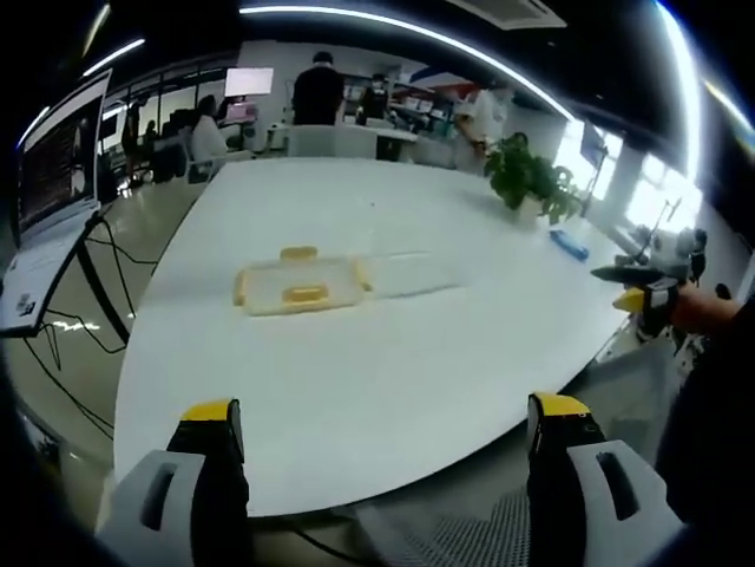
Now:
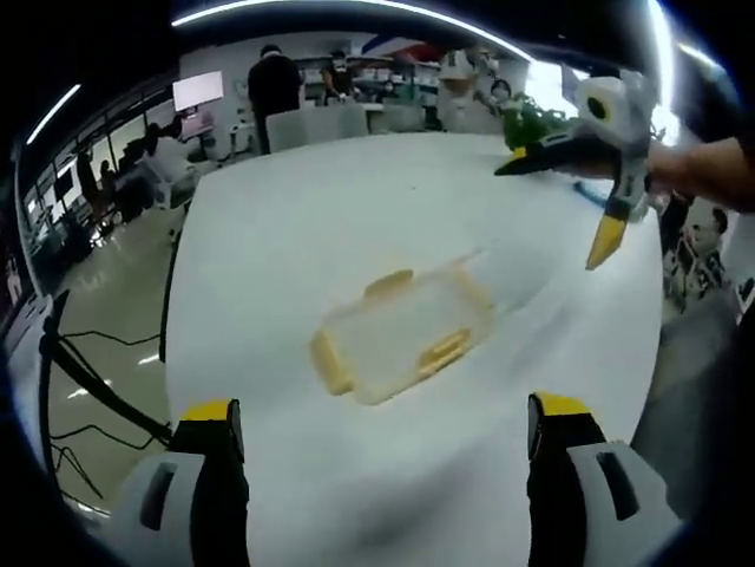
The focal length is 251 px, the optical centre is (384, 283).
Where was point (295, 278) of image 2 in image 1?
[251, 242]
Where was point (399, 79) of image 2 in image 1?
[439, 114]
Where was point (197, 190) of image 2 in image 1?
[217, 174]
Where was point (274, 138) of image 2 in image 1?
[294, 146]
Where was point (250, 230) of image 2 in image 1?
[241, 209]
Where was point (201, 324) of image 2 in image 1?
[184, 254]
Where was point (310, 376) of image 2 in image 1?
[228, 292]
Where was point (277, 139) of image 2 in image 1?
[297, 147]
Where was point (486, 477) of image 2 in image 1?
[291, 390]
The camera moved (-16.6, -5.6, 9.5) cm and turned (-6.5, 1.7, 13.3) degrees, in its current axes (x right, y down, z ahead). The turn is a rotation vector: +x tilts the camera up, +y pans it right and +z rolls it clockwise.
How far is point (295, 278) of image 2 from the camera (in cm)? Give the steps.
Same point in image 1: (251, 242)
Lens distortion: too large to triangulate
Depth by eye ≈ 31.6 cm
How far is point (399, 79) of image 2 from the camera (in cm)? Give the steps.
Same point in image 1: (439, 114)
Lens distortion: too large to triangulate
Depth by eye ≈ 347.5 cm
